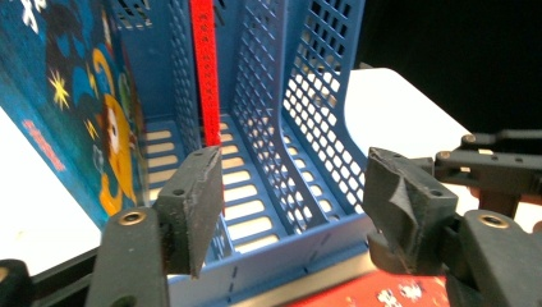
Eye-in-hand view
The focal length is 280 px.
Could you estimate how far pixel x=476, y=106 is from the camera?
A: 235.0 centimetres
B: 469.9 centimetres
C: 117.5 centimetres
C
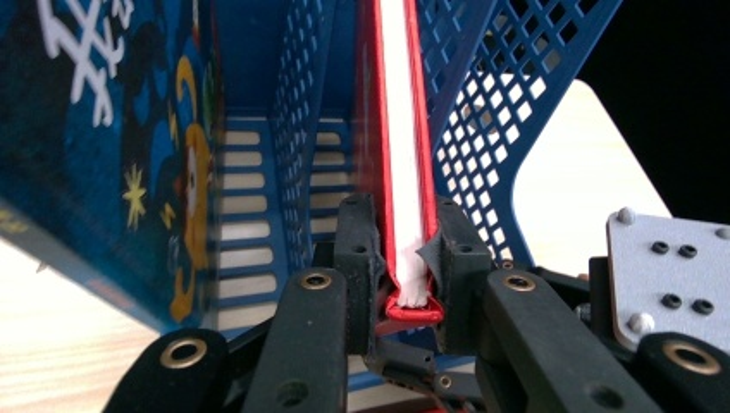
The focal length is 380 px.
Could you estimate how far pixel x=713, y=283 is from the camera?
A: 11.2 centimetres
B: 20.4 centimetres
A
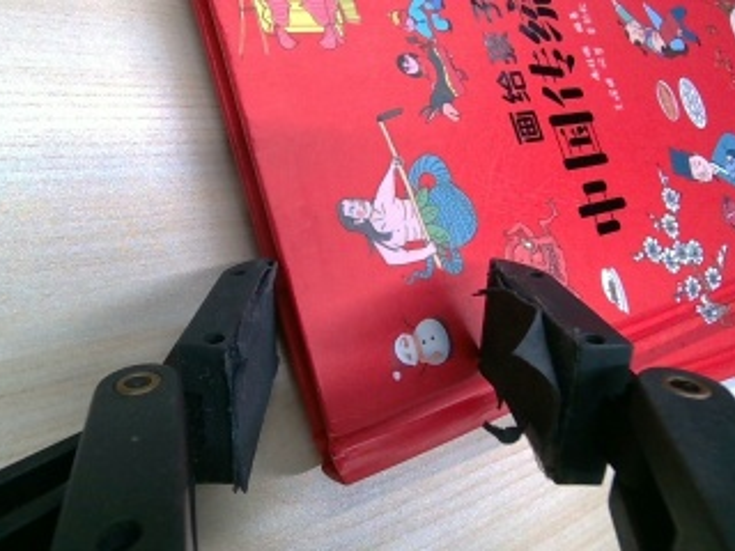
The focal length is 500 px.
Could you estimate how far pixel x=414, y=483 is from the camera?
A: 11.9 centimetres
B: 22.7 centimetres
A
